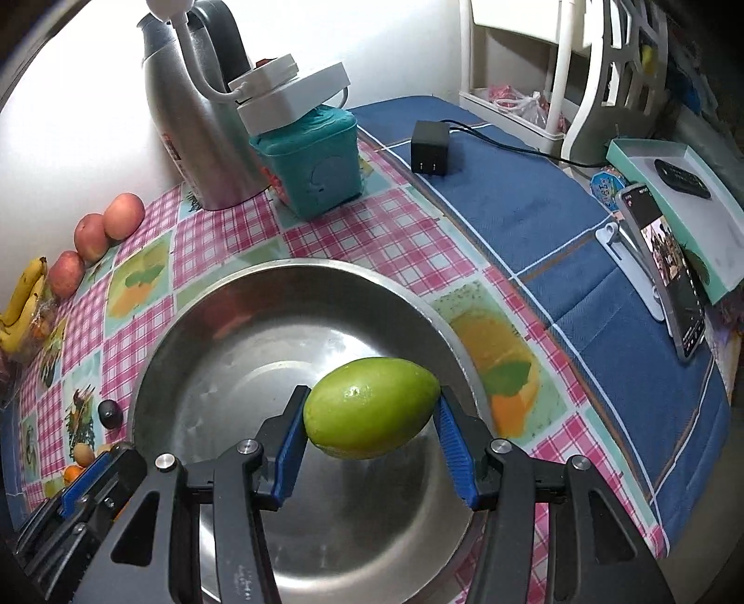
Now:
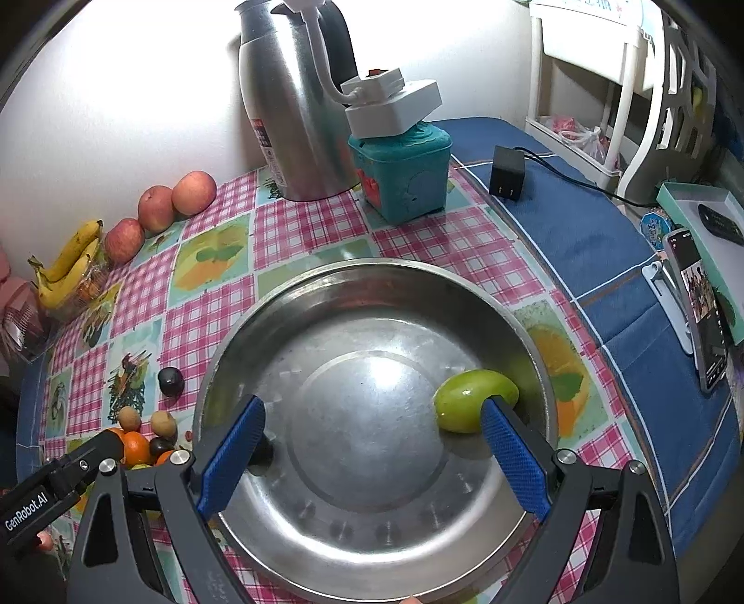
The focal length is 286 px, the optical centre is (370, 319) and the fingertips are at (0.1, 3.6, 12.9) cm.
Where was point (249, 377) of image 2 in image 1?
[173, 403]
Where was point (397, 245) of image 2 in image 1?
[308, 242]
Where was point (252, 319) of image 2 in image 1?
[163, 343]
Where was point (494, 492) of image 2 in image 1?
[434, 506]
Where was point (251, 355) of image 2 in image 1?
[171, 379]
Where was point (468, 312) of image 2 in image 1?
[377, 308]
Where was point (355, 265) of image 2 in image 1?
[254, 271]
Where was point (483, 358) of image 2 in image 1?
[402, 356]
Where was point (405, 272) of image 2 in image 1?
[305, 272]
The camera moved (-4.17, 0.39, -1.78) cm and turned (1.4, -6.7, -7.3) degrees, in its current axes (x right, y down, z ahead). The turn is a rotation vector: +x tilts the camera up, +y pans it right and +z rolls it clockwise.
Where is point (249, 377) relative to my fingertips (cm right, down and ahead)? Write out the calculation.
Match in image 1: (173, 403)
Lens distortion: too large to triangulate
Depth ≈ 20.0 cm
Right of the camera ≈ -9.2 cm
Down from the camera ≈ 4.4 cm
From the fingertips = (right, down, depth) - fingertips = (-9.2, 4.4, 20.0) - (0.1, 3.6, 12.9) = (-9.3, 0.8, 7.1) cm
If I closed now, would that point be between the fingertips? no
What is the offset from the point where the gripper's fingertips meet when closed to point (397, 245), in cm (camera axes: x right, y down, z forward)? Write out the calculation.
Match in image 1: (308, 242)
Lens distortion: small
Corrected for the turn = (308, 242) rotated by (-1.4, 6.7, 7.3) degrees = (352, 246)
Shift in x = 352 - 397 = -45 px
Pixels from centre = 352 - 370 = -18 px
Depth = (focal length * move right - pixels from centre * move ahead) / shift = (286 * (-4.17) - (-18) * (-1.78)) / (-45) = (-1192.62 - 32.04) / (-45) = -1224.66 / (-45) = 27.2 cm
Right of the camera ≈ 2.6 cm
Down from the camera ≈ -7.3 cm
From the fingertips = (right, down, depth) - fingertips = (2.6, -7.3, 27.2) - (0.1, 3.6, 12.9) = (2.5, -10.9, 14.3) cm
If I closed now, would that point be between the fingertips? no
